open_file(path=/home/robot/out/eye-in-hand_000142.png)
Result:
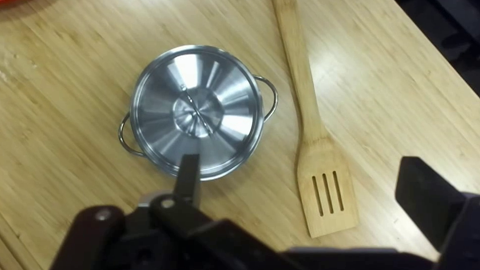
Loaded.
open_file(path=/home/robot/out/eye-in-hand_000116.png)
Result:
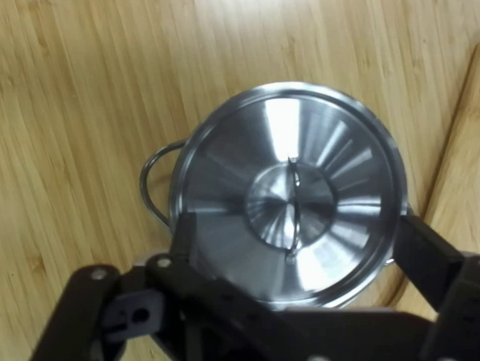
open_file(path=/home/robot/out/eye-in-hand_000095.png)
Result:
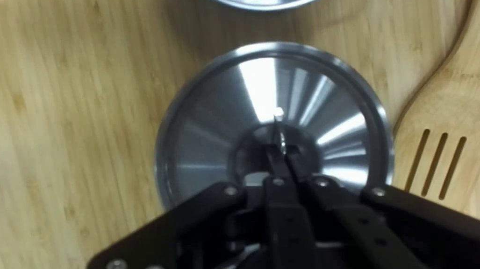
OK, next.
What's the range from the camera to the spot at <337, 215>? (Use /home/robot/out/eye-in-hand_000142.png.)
41 cm.
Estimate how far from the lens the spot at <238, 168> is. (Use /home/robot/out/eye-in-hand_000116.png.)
18 cm.
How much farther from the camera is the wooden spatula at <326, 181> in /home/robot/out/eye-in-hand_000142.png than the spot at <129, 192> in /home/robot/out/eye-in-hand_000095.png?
15 cm.
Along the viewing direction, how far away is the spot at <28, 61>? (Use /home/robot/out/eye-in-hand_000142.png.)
37 cm.
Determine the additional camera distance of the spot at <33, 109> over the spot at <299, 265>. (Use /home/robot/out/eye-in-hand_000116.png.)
4 cm.
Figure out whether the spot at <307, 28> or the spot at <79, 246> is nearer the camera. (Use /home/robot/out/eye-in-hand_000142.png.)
The spot at <79, 246>.
